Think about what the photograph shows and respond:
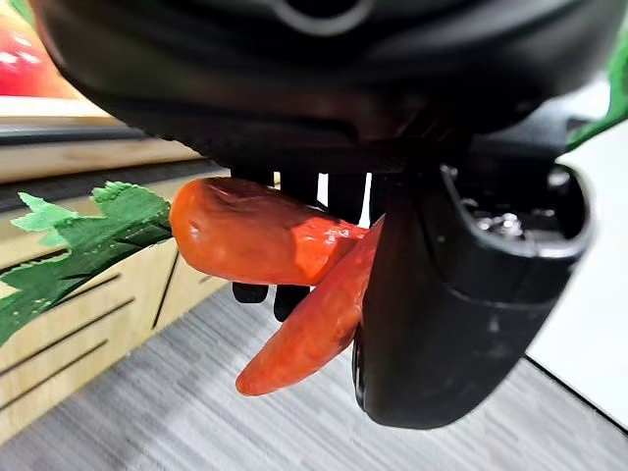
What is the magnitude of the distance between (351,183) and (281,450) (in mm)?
870

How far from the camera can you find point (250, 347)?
93.8 cm

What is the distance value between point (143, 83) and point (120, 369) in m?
0.902

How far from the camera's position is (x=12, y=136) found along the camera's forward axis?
195mm

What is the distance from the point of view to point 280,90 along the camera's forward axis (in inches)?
1.88

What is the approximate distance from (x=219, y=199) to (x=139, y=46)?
57 mm

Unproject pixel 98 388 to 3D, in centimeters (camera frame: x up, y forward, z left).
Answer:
(-32.3, 68.9, 53.5)

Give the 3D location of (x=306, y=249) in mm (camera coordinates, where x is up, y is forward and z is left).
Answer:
(-1, 104, 8)

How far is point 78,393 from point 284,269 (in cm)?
84.4

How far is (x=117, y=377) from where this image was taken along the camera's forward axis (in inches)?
28.40

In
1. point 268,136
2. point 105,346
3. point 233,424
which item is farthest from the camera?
point 233,424

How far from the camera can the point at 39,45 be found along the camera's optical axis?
0.227 m

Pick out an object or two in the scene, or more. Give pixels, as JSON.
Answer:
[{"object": "carrots", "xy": [265, 231]}]

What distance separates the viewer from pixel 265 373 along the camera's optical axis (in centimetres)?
11.6

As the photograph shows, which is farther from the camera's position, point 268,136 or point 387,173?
point 387,173

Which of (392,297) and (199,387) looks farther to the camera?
(199,387)

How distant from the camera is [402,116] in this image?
5.1 cm

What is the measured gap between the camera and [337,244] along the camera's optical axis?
0.107 metres
